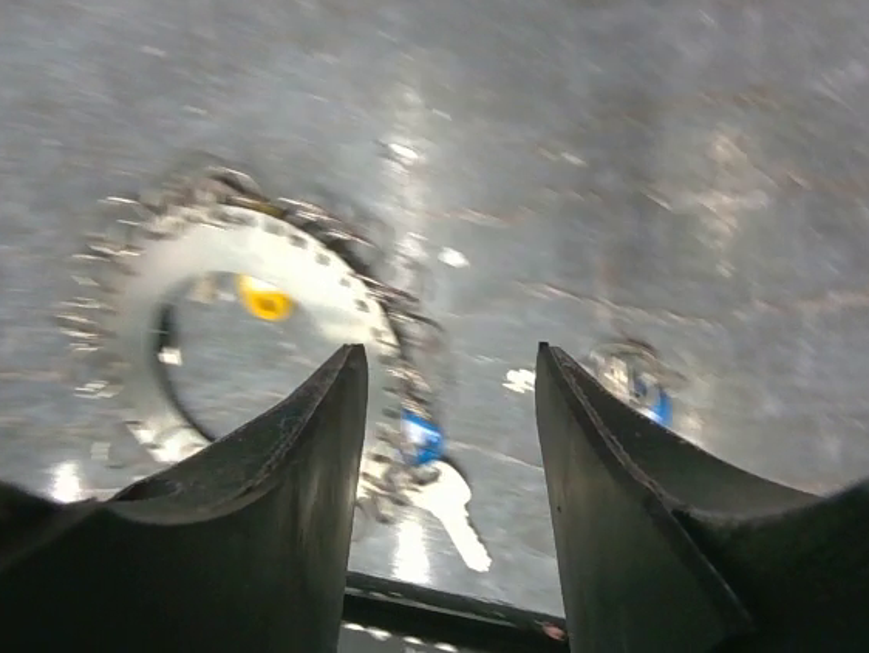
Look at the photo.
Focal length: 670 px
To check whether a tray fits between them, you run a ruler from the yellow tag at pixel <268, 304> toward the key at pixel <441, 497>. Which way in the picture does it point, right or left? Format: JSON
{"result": "right"}
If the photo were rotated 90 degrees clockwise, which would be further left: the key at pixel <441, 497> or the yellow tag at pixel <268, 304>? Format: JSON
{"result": "the key"}
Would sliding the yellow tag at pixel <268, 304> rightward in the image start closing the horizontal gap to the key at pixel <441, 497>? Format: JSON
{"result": "yes"}
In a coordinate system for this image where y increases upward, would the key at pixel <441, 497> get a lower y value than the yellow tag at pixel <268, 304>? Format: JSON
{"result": "yes"}
